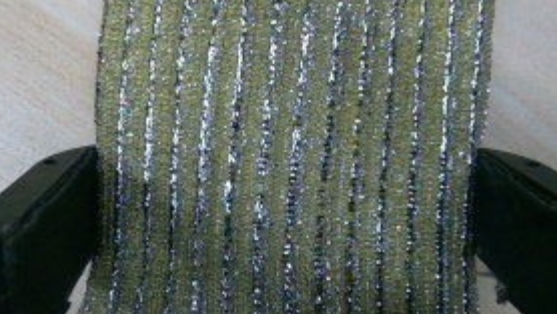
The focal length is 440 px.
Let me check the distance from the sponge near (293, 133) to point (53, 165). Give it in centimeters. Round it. 5 cm
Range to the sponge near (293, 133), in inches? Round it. 4 in
